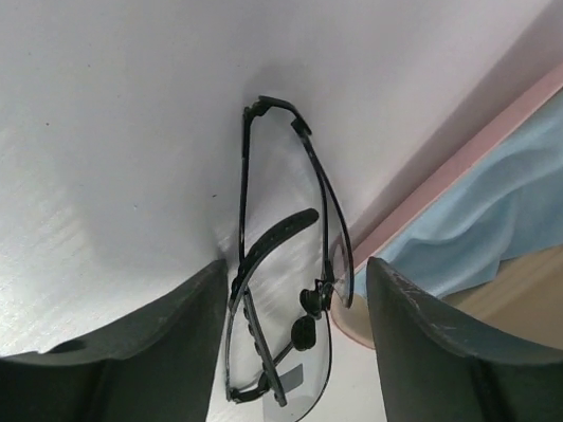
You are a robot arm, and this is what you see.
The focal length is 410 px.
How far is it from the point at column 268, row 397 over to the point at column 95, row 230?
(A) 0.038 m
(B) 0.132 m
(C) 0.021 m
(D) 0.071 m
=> (B)
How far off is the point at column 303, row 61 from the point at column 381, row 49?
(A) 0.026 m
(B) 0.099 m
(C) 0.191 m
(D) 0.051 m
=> (A)
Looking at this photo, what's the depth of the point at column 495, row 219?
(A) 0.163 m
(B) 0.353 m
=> (A)
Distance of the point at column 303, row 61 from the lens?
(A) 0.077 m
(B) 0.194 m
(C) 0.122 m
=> (C)
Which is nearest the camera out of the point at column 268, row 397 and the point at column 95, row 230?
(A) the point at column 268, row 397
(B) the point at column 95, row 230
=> (B)
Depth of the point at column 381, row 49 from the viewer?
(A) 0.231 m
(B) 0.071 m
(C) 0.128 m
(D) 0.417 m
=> (C)
